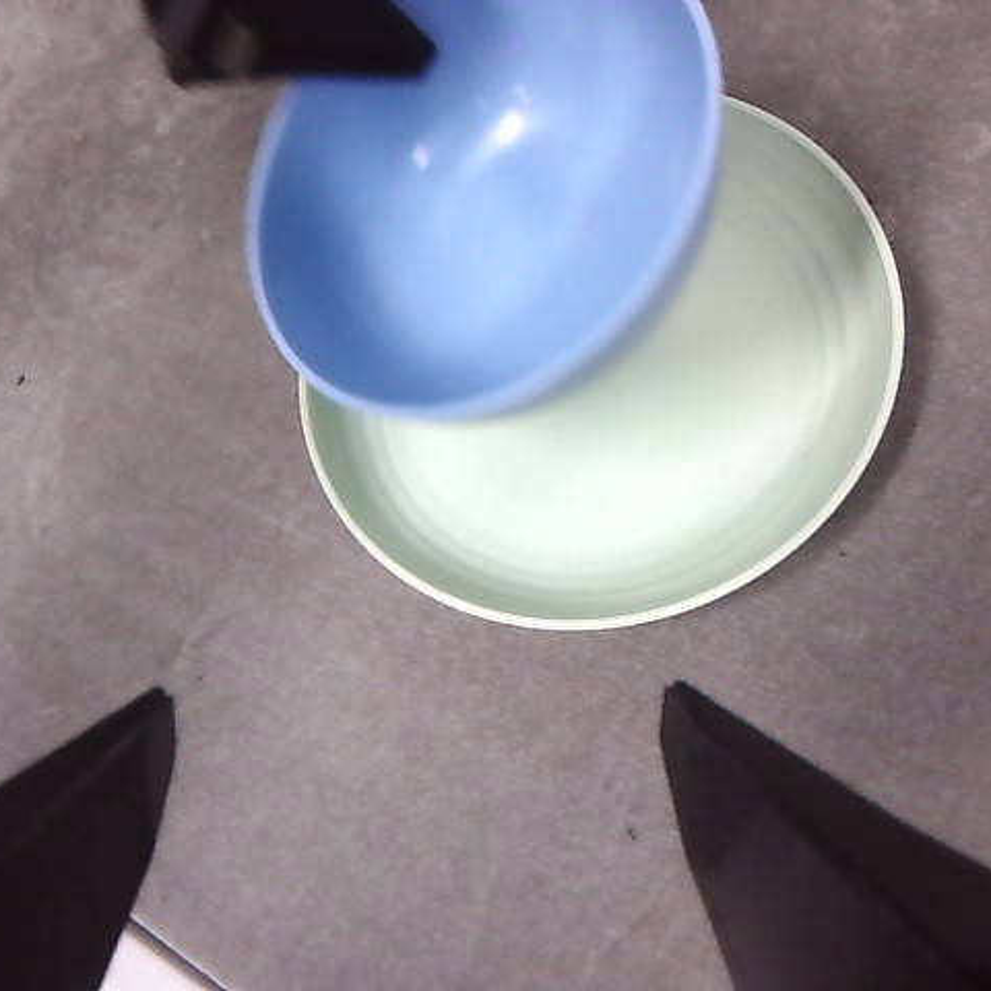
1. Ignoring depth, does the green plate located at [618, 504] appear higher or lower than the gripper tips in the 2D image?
higher
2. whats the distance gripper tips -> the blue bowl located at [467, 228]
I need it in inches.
roughly 7.6in
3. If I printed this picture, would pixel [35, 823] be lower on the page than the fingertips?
yes
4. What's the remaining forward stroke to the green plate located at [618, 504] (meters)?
roughly 0.189m
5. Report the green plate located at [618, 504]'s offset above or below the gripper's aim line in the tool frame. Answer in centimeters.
down by 4.6cm
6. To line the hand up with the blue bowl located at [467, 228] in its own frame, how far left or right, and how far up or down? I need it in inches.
right by 0.6in, up by 1.8in
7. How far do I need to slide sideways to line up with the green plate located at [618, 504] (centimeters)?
right by 6.8cm
